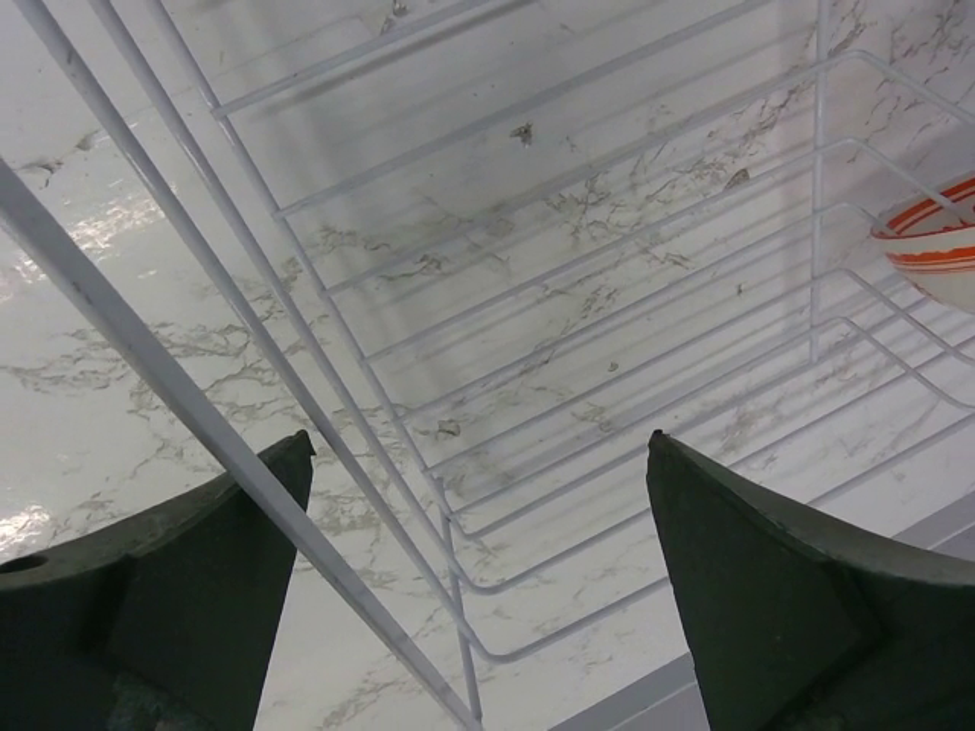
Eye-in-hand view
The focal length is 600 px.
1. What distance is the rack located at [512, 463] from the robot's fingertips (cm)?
15
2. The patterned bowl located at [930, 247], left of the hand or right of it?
right
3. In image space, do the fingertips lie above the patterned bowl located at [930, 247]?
no
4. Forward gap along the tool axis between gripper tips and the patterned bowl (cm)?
8
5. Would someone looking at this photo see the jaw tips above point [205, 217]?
no
